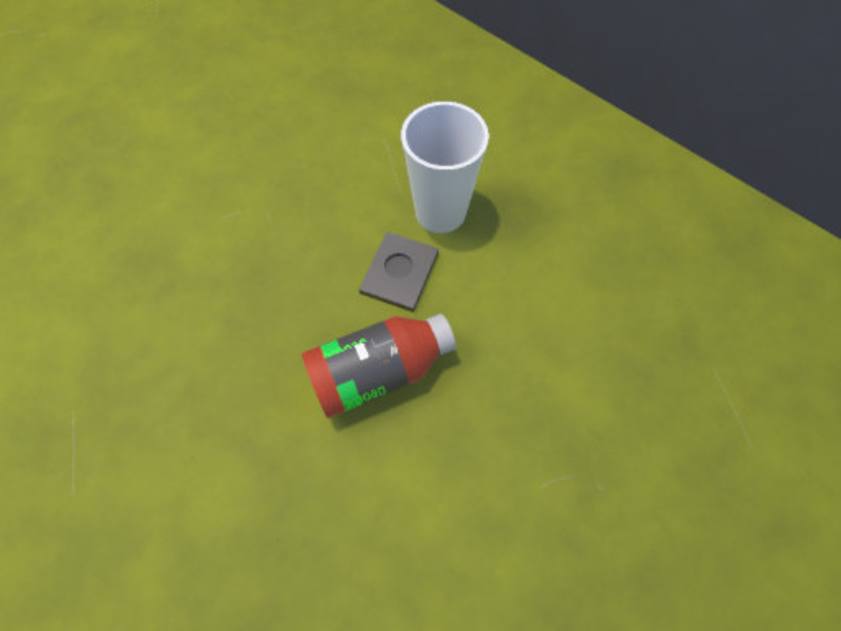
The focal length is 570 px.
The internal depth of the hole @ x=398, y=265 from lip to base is 0.5 cm.
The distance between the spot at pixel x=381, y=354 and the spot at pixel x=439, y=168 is 14.2 cm.
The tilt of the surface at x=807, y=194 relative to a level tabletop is 90°.
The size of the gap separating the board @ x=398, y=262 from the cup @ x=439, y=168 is 1.8 cm.
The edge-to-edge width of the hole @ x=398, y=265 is 2.5 cm.
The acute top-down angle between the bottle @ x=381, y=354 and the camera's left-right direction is 24°.
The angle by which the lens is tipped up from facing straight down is 24°.
